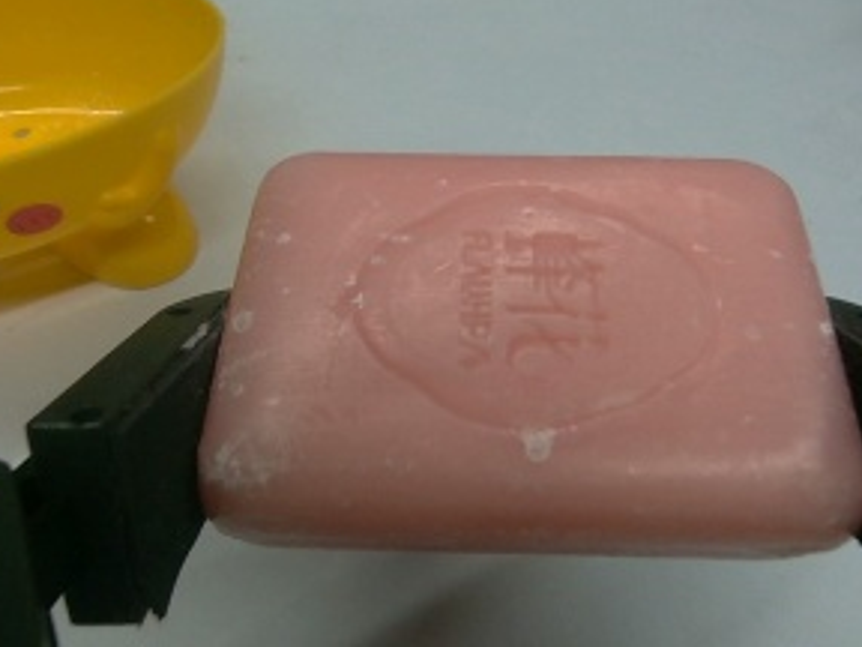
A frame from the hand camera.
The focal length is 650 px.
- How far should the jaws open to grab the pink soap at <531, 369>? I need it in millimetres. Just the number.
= 48
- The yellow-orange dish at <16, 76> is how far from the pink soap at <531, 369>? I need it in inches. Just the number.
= 6.3
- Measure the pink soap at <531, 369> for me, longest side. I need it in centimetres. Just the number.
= 7.0
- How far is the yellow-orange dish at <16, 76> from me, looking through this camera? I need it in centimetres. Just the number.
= 16.0
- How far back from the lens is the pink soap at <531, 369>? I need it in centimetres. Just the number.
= 7.1
